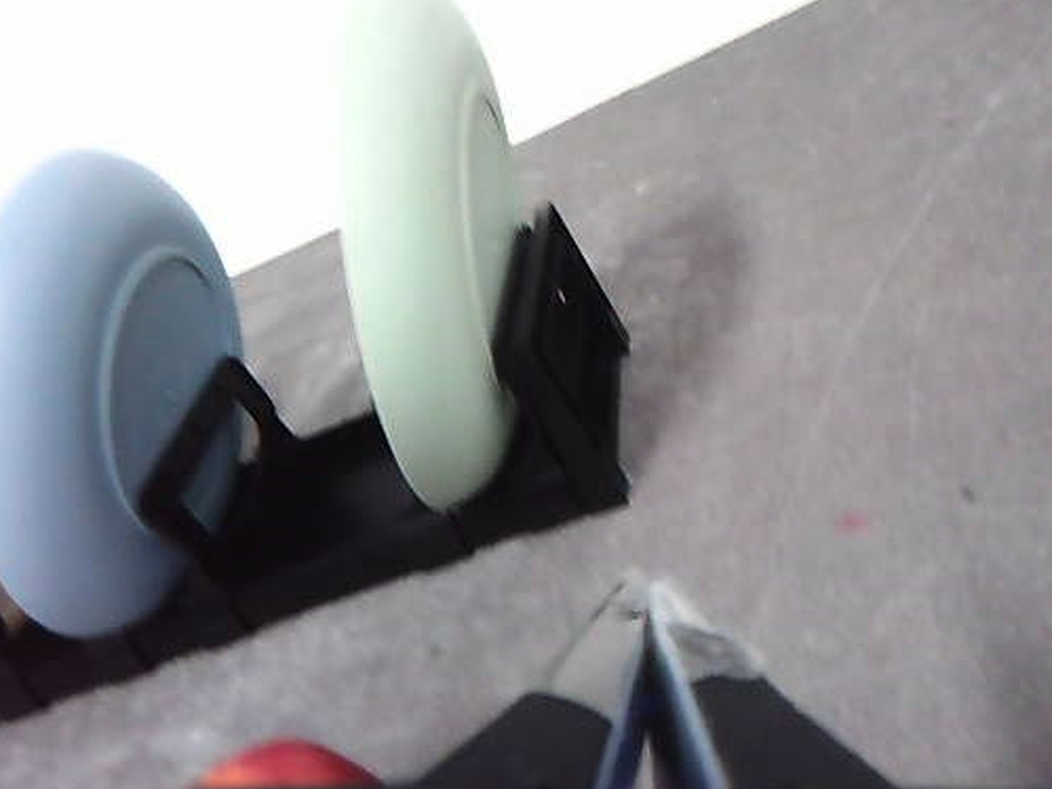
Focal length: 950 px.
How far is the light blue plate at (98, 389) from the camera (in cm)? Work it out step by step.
Actual size ≈ 18.2 cm
Opposite edges: (28, 614), (140, 168)
Size in pixels = √((140 − 28)² + (614 − 168)²) = 460 px
Depth = focal length × actual size / size in pixels = 950 × 18.2 / 460 = 37.6 cm
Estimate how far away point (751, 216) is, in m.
0.500
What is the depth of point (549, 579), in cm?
35.5
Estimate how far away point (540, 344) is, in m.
0.340
